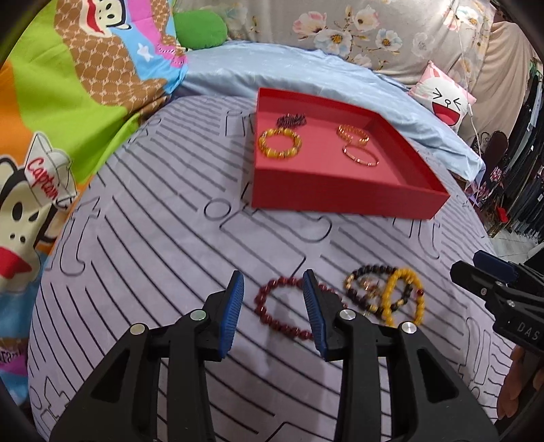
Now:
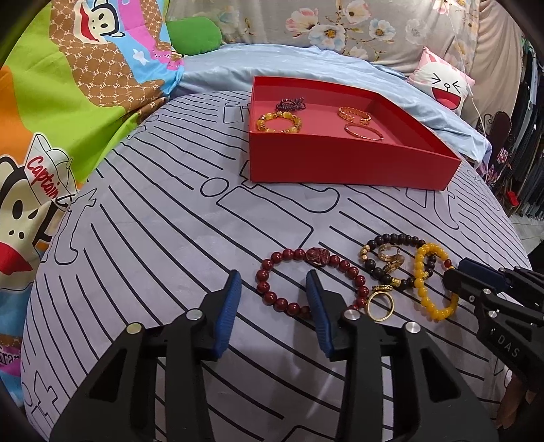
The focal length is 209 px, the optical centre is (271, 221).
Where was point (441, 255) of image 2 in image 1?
[417, 284]
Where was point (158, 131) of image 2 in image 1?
[160, 139]
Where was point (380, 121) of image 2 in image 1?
[378, 141]
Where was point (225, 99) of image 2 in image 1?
[227, 106]
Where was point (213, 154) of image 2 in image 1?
[215, 173]
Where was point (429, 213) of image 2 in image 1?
[412, 242]
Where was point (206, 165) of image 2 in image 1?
[209, 184]
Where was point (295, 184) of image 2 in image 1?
[292, 211]
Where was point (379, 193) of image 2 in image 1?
[368, 223]
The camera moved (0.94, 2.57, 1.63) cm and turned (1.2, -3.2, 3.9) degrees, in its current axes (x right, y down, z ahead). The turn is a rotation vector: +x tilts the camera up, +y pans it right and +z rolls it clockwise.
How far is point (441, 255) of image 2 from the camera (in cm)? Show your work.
Match in image 1: (417, 284)
Lens distortion: too large to triangulate
Depth ≈ 13.4 cm
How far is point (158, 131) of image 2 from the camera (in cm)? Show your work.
Match in image 1: (160, 139)
Lens distortion: too large to triangulate
Depth ≈ 24.3 cm
